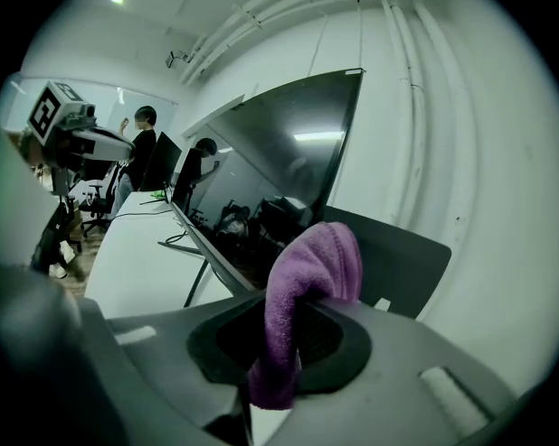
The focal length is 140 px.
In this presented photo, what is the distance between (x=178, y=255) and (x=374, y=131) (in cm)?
83.8

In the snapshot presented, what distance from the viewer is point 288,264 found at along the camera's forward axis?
9.6cm

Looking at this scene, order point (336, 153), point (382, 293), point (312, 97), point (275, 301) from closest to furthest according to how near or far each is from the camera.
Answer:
point (275, 301), point (336, 153), point (312, 97), point (382, 293)

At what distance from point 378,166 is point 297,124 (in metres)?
0.429

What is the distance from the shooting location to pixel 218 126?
0.339 m

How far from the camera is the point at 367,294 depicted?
1.117 ft

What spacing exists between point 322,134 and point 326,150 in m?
0.027

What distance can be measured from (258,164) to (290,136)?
2.47 inches

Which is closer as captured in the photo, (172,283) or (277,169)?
(277,169)

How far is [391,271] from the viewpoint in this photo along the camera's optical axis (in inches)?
11.99

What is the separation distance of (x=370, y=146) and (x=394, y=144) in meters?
0.094

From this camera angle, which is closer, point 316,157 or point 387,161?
point 316,157

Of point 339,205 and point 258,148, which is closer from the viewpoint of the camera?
point 258,148

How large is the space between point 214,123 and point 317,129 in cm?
40.1

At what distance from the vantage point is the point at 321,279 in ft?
0.286

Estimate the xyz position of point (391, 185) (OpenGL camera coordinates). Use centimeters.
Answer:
(34.8, 11.7, -35.2)

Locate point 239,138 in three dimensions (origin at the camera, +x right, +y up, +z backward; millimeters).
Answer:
(-82, 172, -249)

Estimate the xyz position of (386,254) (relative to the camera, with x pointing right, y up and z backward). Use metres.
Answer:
(0.291, -0.085, -0.315)

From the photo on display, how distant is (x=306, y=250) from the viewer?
0.098 metres

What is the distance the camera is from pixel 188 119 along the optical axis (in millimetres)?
1970

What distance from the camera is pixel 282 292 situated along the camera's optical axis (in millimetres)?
87

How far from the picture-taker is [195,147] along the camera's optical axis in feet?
1.396

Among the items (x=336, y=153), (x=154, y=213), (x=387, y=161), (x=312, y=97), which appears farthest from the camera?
(x=154, y=213)
